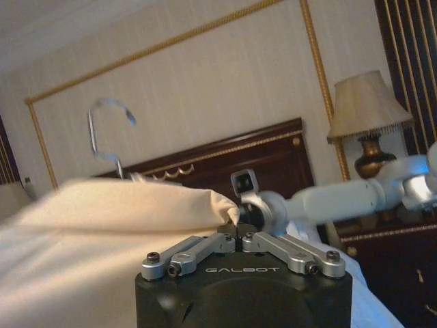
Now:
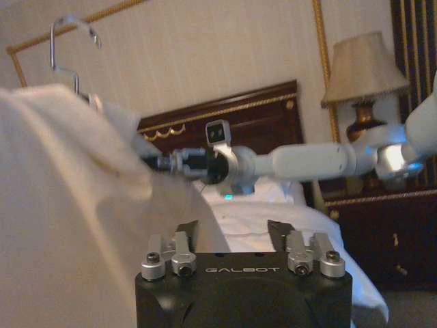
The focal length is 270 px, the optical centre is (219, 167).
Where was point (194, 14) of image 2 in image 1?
[200, 61]
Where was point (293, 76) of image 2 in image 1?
[297, 114]
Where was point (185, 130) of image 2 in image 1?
[194, 170]
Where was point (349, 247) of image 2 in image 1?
[371, 286]
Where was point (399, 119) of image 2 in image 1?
[406, 151]
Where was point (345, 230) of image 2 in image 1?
[365, 267]
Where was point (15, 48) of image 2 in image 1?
[32, 99]
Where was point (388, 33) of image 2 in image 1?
[385, 72]
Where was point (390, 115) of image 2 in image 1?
[397, 148]
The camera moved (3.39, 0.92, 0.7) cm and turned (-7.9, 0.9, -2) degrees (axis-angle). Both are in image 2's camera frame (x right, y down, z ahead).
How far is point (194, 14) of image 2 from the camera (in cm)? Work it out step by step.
In image 1: (200, 61)
Lens distortion: small
Corrected for the turn = (200, 61) rotated by (7.9, -0.9, 2) degrees = (199, 14)
Parallax in x = 199 - 194 = 5 px, too small to triangulate
Estimated depth ≈ 180.2 cm
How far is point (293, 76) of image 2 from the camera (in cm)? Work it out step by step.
In image 1: (297, 114)
Lens distortion: small
Corrected for the turn = (297, 114) rotated by (7.9, -0.9, 2) degrees = (298, 77)
Parallax in x = 298 - 293 = 5 px, too small to triangulate
Estimated depth ≈ 175.4 cm
